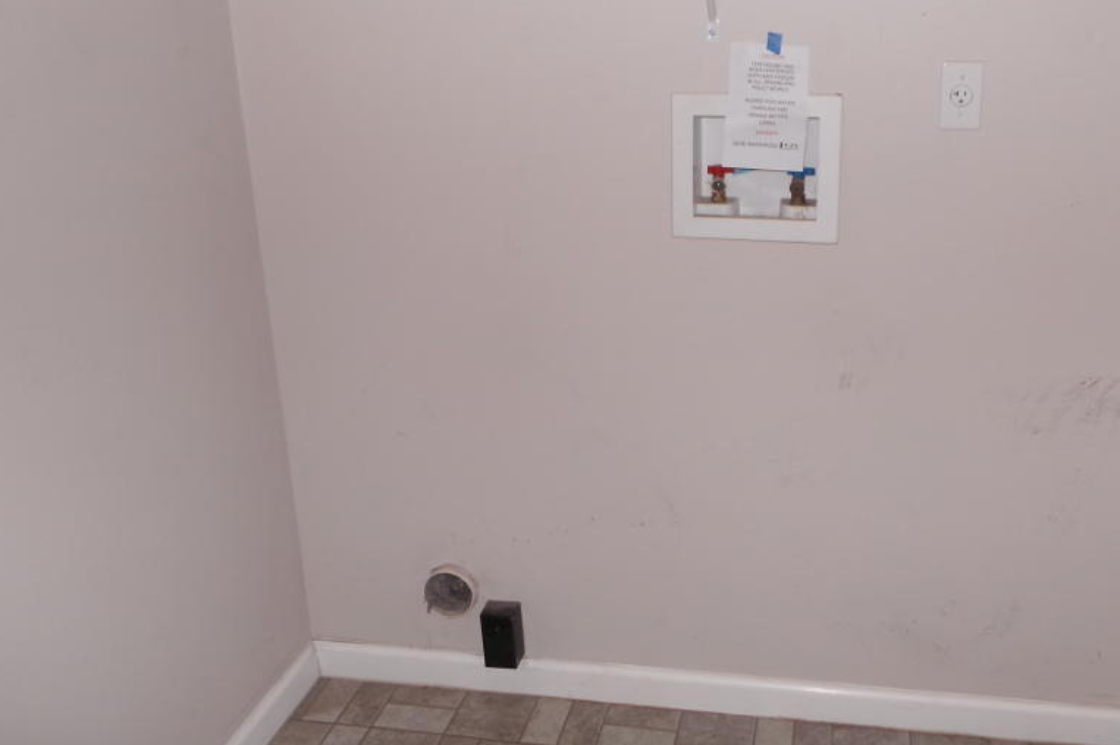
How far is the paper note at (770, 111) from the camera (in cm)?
176.2
